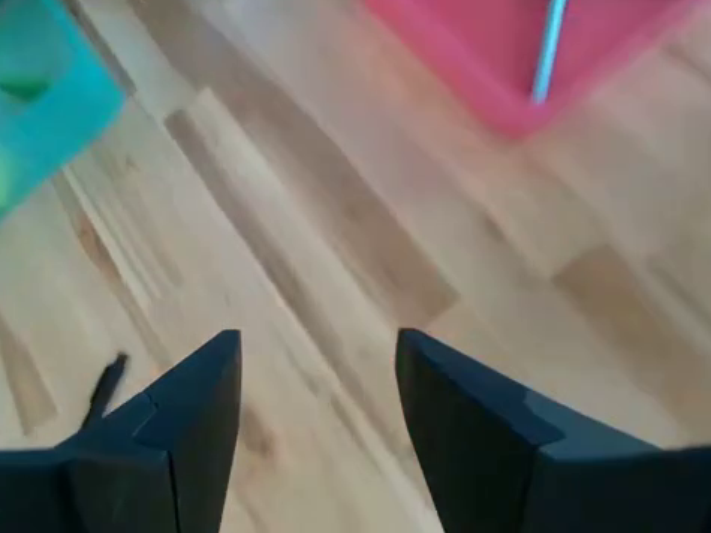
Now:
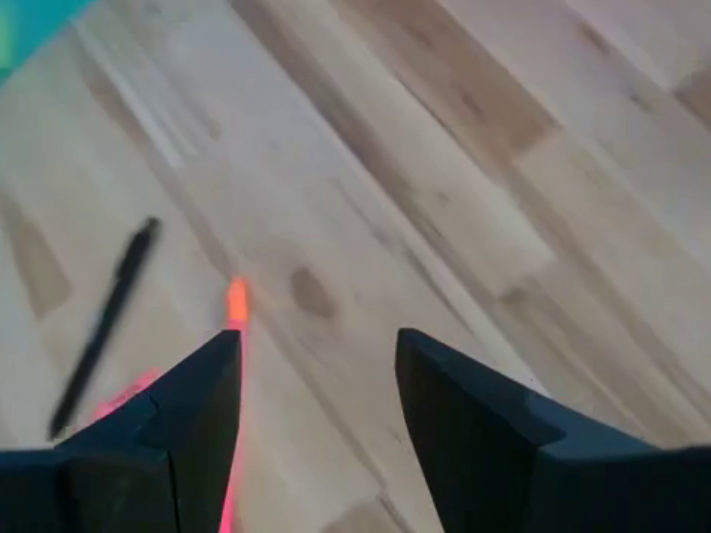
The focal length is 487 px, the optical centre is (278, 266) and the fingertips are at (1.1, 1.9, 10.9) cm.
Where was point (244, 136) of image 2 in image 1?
[202, 287]
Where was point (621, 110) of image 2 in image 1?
[511, 289]
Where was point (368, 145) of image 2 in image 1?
[305, 304]
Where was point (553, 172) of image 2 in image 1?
[454, 338]
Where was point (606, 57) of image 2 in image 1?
[501, 245]
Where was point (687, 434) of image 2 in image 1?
out of view
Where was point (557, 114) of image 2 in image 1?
[460, 288]
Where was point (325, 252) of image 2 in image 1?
[265, 395]
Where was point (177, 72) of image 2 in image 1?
[149, 225]
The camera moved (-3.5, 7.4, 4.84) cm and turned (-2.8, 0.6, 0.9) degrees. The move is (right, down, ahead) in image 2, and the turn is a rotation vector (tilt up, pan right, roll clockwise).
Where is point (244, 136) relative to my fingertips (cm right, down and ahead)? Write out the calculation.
In image 1: (202, 287)
Lens distortion: small
With the camera's turn undone = (202, 287) rotated by (2.8, -0.6, -0.9) degrees = (197, 264)
Parallax in y = 264 - 136 = 128 px
Pixels from centre = 264 - 266 = -2 px
Depth = (focal length * move down - pixels from centre * move ahead) / parallax = (487 * 7.4 - (-2) * 4.84) / 128 = (3603.8 - (-9.68)) / 128 = 3613.48 / 128 = 28.2 cm
Right of the camera = (x - centre x) * depth / focal length = (244 - 278) * 28.2 / 487 = -2.0 cm
Down from the camera = (y - centre y) * depth / focal length = (136 - 266) * 28.2 / 487 = -7.5 cm
From the fingertips = (right, down, depth) - fingertips = (-2.0, -7.5, 28.2) - (1.1, 1.9, 10.9) = (-3.1, -9.4, 17.3) cm
If I closed now, would that point be between the fingertips? no
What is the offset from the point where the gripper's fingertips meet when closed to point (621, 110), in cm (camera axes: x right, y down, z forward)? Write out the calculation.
In image 1: (511, 289)
Lens distortion: small
With the camera's turn undone = (511, 289) rotated by (2.8, -0.6, -0.9) degrees = (505, 262)
Parallax in y = 262 - 110 = 152 px
Pixels from centre = 262 - 266 = -4 px
Depth = (focal length * move down - pixels from centre * move ahead) / parallax = (487 * 7.4 - (-4) * 4.84) / 152 = (3603.8 - (-19.36)) / 152 = 3623.16 / 152 = 23.8 cm
Right of the camera ~ 17.0 cm
Down from the camera ~ -7.7 cm
From the fingertips = (right, down, depth) - fingertips = (17.0, -7.7, 23.8) - (1.1, 1.9, 10.9) = (15.9, -9.6, 12.9) cm
If I closed now, would that point be between the fingertips? no
